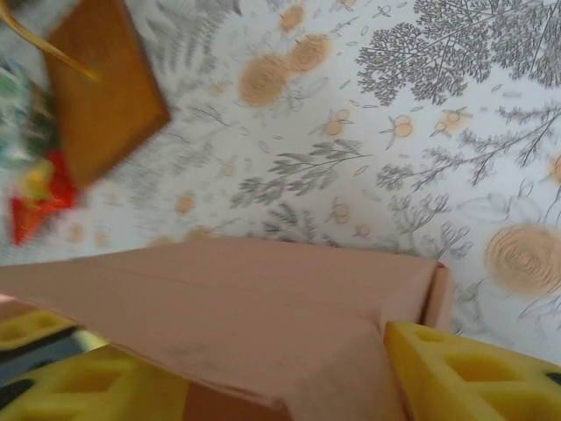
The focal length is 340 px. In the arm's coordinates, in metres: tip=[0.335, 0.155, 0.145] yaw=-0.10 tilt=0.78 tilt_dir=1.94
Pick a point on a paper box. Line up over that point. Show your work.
Paper box: pixel (273, 324)
Going straight down, the gripper lands at: (287, 340)
Gap right in the picture ≈ 0.000 m
Gap up in the picture ≈ 0.005 m
Picture right, in the arm's axes = (cos(yaw), sin(yaw)) = (cos(-0.10), sin(-0.10)) = (0.995, -0.100)
Picture up, in the arm's axes = (-sin(yaw), cos(yaw)) = (0.100, 0.995)
Move = gap right × picture right + gap up × picture up = 0.000 × (0.995, -0.100) + 0.005 × (0.100, 0.995) = (0.001, 0.005) m
Goal = tip + move = (0.335, 0.155) + (0.001, 0.005) = (0.336, 0.160) m
Distance to move = √(0.001² + 0.005²) = 0.005 m
Lined up before moving (within 0.02 m)? 0.005 < 0.02, so yes
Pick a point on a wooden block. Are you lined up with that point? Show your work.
Wooden block: pixel (110, 113)
Going straight down, the gripper lands at: (287, 340)
Gap right in the picture ≈ -0.228 m
Gap up in the picture ≈ 0.183 m
Picture right, in the arm's axes = (cos(yaw), sin(yaw)) = (cos(-0.10), sin(-0.10)) = (0.995, -0.100)
Picture up, in the arm's axes = (-sin(yaw), cos(yaw)) = (0.100, 0.995)
Move = gap right × picture right + gap up × picture up = -0.228 × (0.995, -0.100) + 0.183 × (0.100, 0.995) = (-0.209, 0.205) m
Goal = tip + move = (0.335, 0.155) + (-0.209, 0.205) = (0.126, 0.360) m
Distance to move = √((-0.209)² + 0.205²) = 0.293 m
Lined up (within 0.02 m)? 0.293 ≥ 0.02, so no
